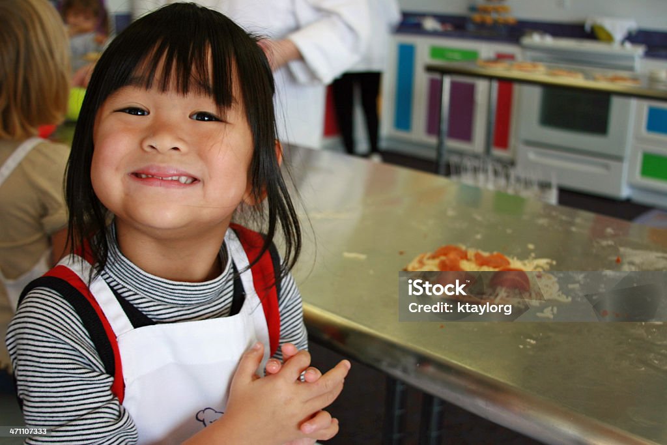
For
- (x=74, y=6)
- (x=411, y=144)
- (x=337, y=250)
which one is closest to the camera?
(x=337, y=250)

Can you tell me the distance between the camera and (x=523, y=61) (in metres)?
4.09

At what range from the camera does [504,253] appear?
1.21m

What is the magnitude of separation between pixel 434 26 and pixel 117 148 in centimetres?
487

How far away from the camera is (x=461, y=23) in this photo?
18.4 ft

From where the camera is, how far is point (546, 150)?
4.62 m

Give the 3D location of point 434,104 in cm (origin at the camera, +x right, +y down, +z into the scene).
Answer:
(72, -84, 531)

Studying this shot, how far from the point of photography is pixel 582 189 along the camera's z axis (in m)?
4.49

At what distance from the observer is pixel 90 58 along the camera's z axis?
7.87 ft

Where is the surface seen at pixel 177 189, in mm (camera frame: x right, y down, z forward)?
(-166, -35, 798)

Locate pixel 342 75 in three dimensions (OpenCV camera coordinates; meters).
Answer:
(0.06, -0.98, 5.00)

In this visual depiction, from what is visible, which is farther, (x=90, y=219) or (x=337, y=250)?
(x=337, y=250)

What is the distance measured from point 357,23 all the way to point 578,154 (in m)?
3.02

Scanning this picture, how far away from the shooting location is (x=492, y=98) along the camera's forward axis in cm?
396

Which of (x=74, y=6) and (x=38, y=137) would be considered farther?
(x=74, y=6)

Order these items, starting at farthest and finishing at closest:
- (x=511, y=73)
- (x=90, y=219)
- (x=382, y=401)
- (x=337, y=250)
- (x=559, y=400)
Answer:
1. (x=511, y=73)
2. (x=382, y=401)
3. (x=337, y=250)
4. (x=90, y=219)
5. (x=559, y=400)

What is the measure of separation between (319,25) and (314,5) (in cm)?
6

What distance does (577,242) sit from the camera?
1245 millimetres

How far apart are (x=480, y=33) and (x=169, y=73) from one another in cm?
453

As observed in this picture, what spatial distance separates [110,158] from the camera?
80 centimetres

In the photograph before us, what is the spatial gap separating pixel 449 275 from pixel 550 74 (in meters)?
2.62

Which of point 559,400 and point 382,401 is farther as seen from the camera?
point 382,401

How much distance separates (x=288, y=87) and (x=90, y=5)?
1.36 m
